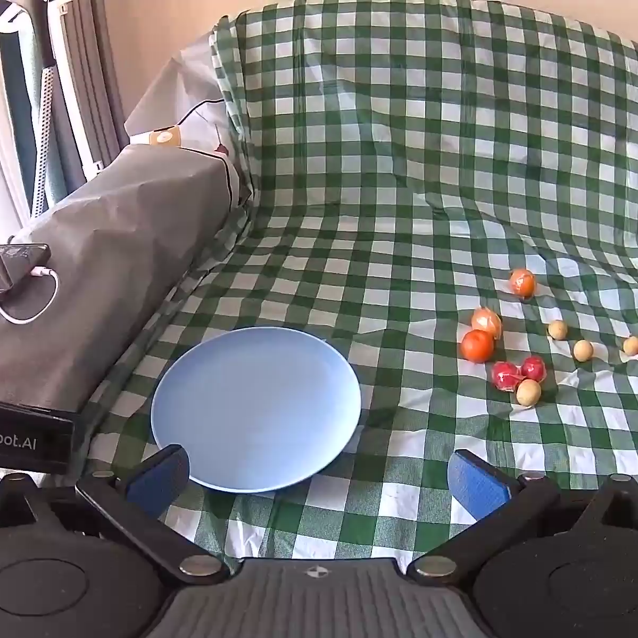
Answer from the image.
- With the least rotation, the arm should get the orange fruit at column 478, row 344 off the edge of the image. Should the camera yaw right or left?
(1) left
(2) right
- (1) left
- In a smallest-to-largest lineup, would putting the blue plate at column 262, row 407 after the orange fruit at column 478, row 344 be a mistake?
(1) yes
(2) no
- (2) no
- Held up at the same distance, which would hide a larger area of the wall behind it, the blue plate at column 262, row 407 or the orange fruit at column 478, row 344?
(1) the orange fruit
(2) the blue plate
- (2) the blue plate
